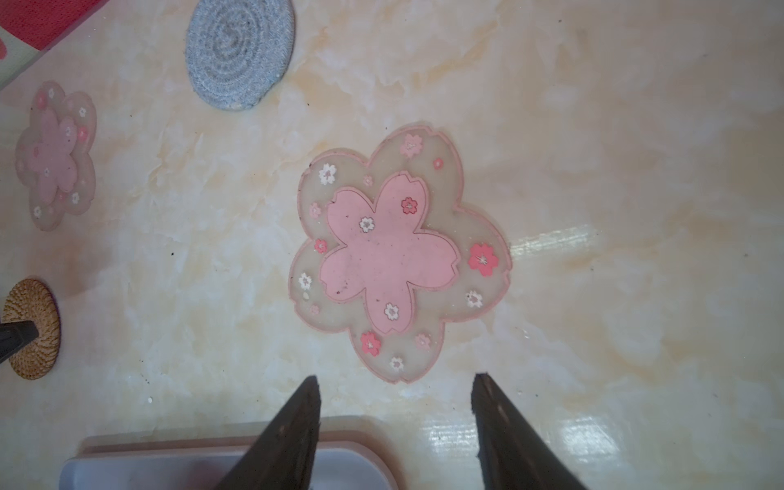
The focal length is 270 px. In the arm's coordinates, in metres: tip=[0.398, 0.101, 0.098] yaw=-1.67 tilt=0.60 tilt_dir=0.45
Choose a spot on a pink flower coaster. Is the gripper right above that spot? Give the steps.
Pink flower coaster: pixel (401, 264)
Going straight down, the gripper lands at: (437, 324)
Gap right in the image ≈ -0.023 m
Gap up in the image ≈ 0.035 m
Image right, in the arm's axes = (cos(yaw), sin(yaw)) = (cos(-1.67), sin(-1.67)) = (-0.099, -0.995)
Image up, in the arm's axes = (-sin(yaw), cos(yaw)) = (0.995, -0.099)
Move = gap right × image right + gap up × image up = -0.023 × (-0.099, -0.995) + 0.035 × (0.995, -0.099) = (0.037, 0.019) m
Goal = tip + move = (0.398, 0.101) + (0.037, 0.019) = (0.435, 0.120) m
Distance to move = √(0.037² + 0.019²) = 0.042 m
Lined up (within 0.02 m)? 0.042 ≥ 0.02, so no
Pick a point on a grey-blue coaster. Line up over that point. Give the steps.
Grey-blue coaster: pixel (241, 33)
Going straight down, the gripper lands at: (437, 324)
Gap right in the image ≈ -0.151 m
Gap up in the image ≈ 0.204 m
Image right, in the arm's axes = (cos(yaw), sin(yaw)) = (cos(-1.67), sin(-1.67)) = (-0.099, -0.995)
Image up, in the arm's axes = (-sin(yaw), cos(yaw)) = (0.995, -0.099)
Move = gap right × image right + gap up × image up = -0.151 × (-0.099, -0.995) + 0.204 × (0.995, -0.099) = (0.218, 0.130) m
Goal = tip + move = (0.398, 0.101) + (0.218, 0.130) = (0.616, 0.231) m
Distance to move = √(0.218² + 0.130²) = 0.254 m
Lined up to begin with (within 0.02 m)? 0.254 ≥ 0.02, so no
